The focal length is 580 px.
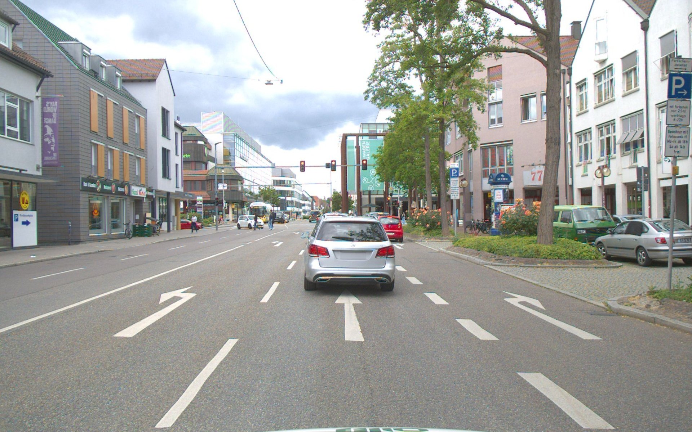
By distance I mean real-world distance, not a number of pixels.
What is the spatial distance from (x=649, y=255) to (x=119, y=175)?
30728mm

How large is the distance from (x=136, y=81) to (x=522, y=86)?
31.5 metres

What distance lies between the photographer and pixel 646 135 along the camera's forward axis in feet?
107

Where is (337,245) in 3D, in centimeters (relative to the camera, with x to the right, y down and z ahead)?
(-26, 58, 1083)

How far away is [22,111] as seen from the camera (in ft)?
88.7

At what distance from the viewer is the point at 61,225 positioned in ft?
102

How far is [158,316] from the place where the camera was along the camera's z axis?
863cm

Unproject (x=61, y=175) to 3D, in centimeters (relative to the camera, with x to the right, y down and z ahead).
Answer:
(-1563, -188, 3133)

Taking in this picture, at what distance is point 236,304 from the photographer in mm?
9910

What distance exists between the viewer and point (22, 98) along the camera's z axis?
26.0 meters

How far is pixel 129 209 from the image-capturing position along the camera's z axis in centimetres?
3874

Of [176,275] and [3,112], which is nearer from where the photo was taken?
[176,275]

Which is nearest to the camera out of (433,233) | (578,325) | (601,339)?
(601,339)

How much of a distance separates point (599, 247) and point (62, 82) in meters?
27.8

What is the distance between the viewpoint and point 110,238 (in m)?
35.5

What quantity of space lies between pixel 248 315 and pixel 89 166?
27223mm

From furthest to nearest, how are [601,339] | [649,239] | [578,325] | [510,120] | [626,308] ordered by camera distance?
[510,120] > [649,239] > [626,308] > [578,325] > [601,339]

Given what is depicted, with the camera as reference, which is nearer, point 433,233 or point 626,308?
point 626,308

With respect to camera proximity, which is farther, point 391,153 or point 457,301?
point 391,153

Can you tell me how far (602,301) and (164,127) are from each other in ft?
142

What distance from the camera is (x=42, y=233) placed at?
31.3 metres

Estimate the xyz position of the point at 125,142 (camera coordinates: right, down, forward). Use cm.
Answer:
(-1485, -441, 3828)

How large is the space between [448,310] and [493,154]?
4392 centimetres
